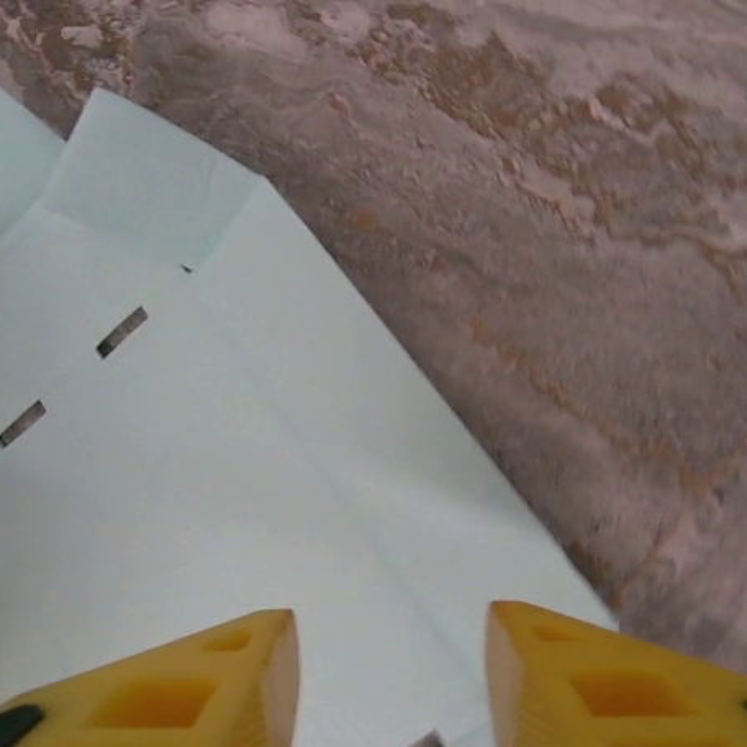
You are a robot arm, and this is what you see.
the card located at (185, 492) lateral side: left
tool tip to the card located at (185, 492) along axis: 9.0 centimeters
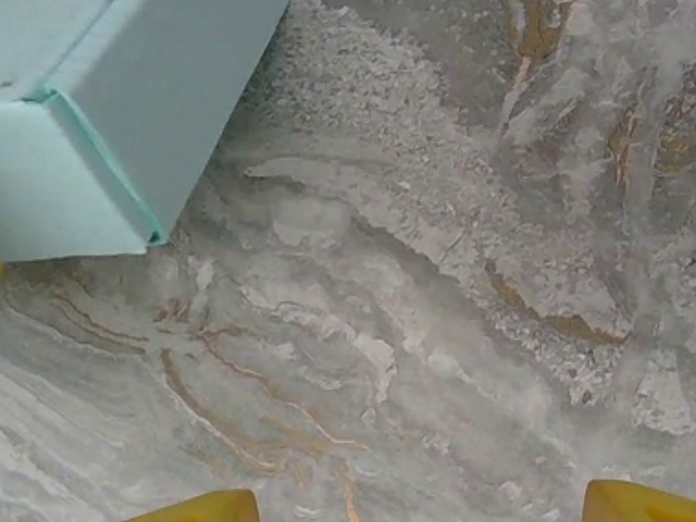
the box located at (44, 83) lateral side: left
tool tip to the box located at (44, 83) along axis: 6.5 centimeters
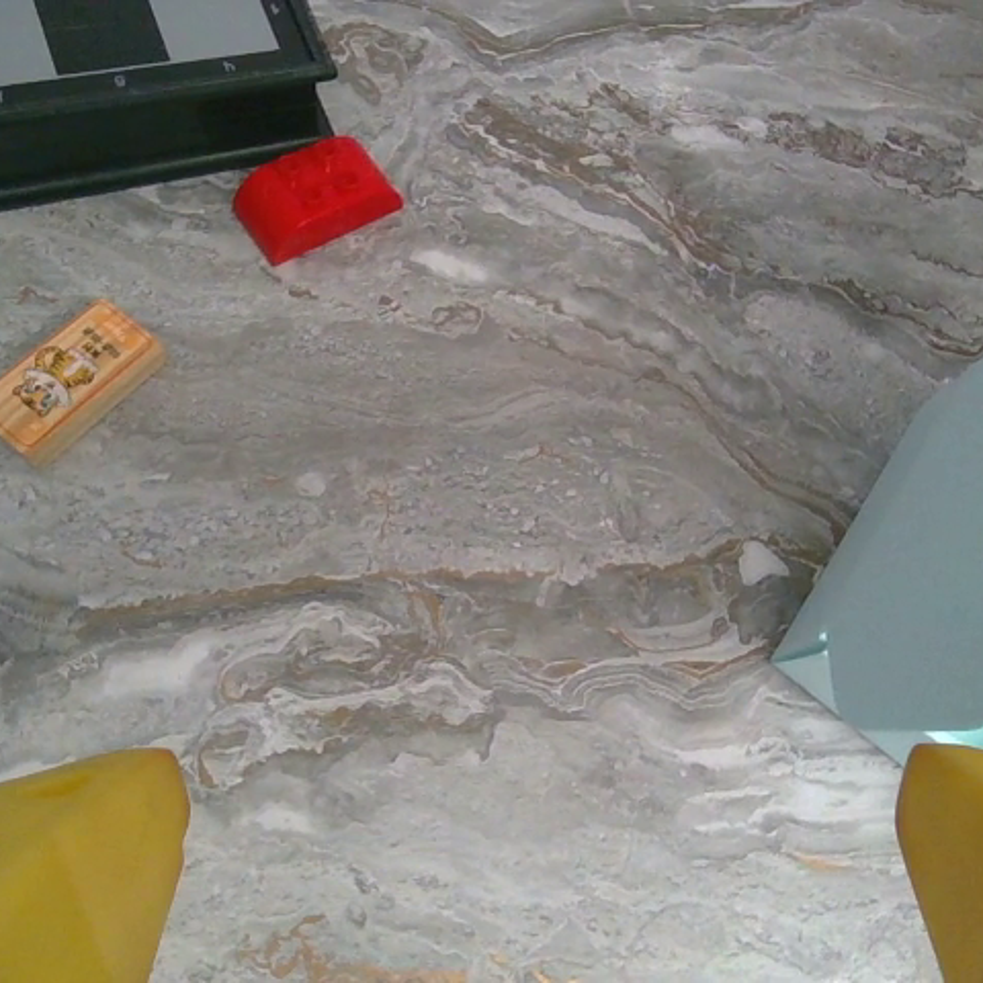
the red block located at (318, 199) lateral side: left
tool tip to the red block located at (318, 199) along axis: 27.1 centimeters
